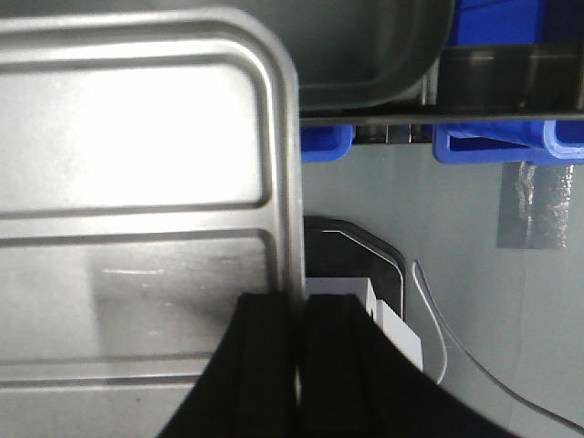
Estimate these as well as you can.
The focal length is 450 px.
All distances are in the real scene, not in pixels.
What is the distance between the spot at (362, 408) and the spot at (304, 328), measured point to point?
The spot at (362, 408) and the spot at (304, 328) are 1.0 in apart.
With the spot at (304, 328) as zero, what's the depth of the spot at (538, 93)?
Measured from the camera, the spot at (538, 93) sits behind the spot at (304, 328) by 4.3 in.
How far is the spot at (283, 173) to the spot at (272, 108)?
The distance separating the spot at (283, 173) and the spot at (272, 108) is roughly 0.7 in.
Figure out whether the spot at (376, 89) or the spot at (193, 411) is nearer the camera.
Of the spot at (193, 411) and the spot at (376, 89), the one in front from the camera's view is the spot at (193, 411).
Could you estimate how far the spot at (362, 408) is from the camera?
The spot at (362, 408) has a depth from the camera of 3.0 in.
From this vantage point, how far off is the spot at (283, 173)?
In camera coordinates, the spot at (283, 173) has a depth of 4.6 in.
